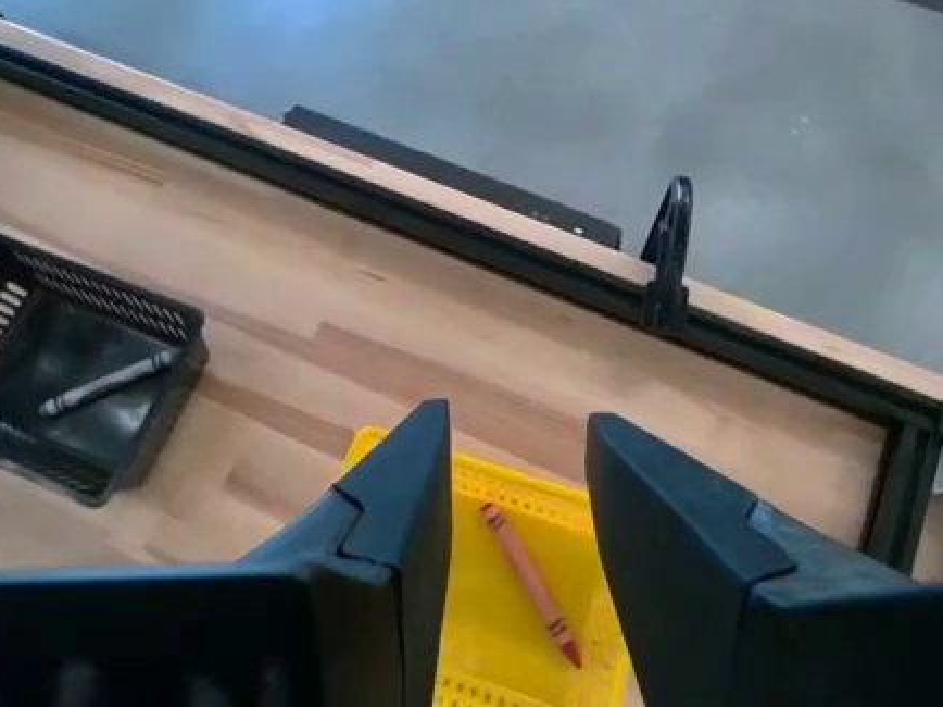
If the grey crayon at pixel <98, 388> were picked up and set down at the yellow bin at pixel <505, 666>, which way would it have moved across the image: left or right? Right
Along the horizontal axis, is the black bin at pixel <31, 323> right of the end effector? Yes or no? No
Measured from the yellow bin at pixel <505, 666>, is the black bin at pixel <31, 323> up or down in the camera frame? Up
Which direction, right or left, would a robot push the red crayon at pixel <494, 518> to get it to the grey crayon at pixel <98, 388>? Left
